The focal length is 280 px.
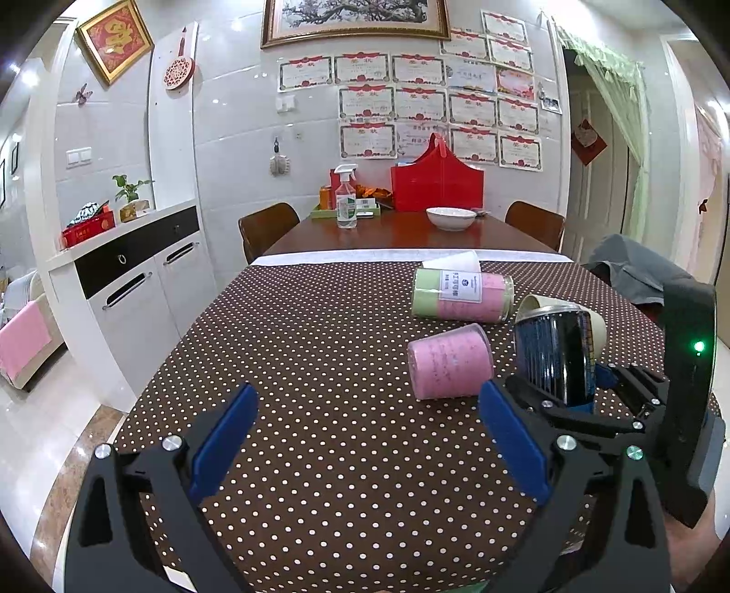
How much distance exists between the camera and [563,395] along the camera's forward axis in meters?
0.145

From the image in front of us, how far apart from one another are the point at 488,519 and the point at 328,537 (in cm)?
11.2

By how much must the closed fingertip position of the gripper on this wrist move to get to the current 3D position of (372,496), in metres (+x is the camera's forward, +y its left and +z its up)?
(0.039, -0.004, -0.105)

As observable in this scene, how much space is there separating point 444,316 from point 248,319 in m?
0.282

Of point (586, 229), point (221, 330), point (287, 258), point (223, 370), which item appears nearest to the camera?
point (223, 370)

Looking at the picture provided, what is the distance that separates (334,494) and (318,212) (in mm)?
1088

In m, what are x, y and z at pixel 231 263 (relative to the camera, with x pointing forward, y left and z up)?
(1.517, 0.811, 0.249)

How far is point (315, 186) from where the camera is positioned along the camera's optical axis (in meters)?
1.322

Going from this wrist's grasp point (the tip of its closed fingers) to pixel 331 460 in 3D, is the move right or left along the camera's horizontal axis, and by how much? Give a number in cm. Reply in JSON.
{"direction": "left", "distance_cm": 2.9}

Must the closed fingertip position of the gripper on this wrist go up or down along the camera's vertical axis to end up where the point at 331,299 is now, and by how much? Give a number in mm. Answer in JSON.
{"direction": "up", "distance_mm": 45}

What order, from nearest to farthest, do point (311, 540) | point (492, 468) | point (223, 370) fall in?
point (311, 540) → point (492, 468) → point (223, 370)

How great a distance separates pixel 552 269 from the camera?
55.0 centimetres

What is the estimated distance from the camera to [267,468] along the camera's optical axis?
189 millimetres

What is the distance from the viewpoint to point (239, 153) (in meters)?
1.222

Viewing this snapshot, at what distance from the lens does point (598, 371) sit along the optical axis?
161mm

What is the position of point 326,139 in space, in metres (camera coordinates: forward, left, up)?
(1.206, 0.203, 0.822)

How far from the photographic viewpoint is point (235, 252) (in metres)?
1.486

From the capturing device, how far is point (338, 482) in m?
0.182

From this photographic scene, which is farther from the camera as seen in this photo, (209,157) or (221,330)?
(209,157)

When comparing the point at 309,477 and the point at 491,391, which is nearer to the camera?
the point at 491,391

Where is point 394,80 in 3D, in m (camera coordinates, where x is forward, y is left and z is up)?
(1.054, -0.135, 1.107)

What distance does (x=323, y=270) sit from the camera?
0.565 meters

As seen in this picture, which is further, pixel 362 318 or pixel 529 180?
pixel 529 180

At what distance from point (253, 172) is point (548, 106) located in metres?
1.695

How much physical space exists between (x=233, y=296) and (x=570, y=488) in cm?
52.3

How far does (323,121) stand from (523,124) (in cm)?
106.5

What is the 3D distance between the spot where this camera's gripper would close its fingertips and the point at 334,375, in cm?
17.1
